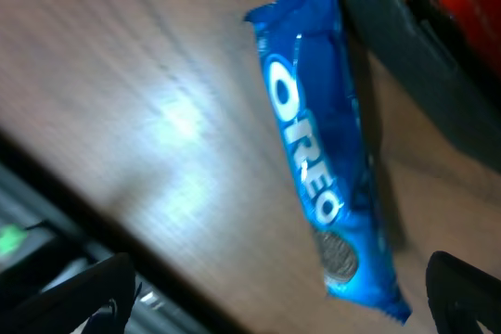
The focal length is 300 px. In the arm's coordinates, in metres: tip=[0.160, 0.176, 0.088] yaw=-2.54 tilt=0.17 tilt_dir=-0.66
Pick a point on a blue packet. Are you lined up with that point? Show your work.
Blue packet: at (299, 29)
Spot straight below the gripper: (286, 177)
Offset right in the image ~ 0.007 m
Offset up in the image ~ 0.083 m
Image right, in the arm's axes = (cos(yaw), sin(yaw)) = (cos(-2.54), sin(-2.54)) = (-0.824, -0.566)
Image up, in the arm's axes = (-sin(yaw), cos(yaw)) = (0.566, -0.824)
Move = offset right * image right + offset up * image up = 0.007 * (-0.824, -0.566) + 0.083 * (0.566, -0.824) = (0.041, -0.072) m
New position = tip + move = (0.160, 0.176) + (0.041, -0.072) = (0.201, 0.104) m
Distance to move = sqrt(0.041**2 + (-0.072)**2) = 0.083 m
Lined up (within 0.02 m)? 0.083 >= 0.02, so no
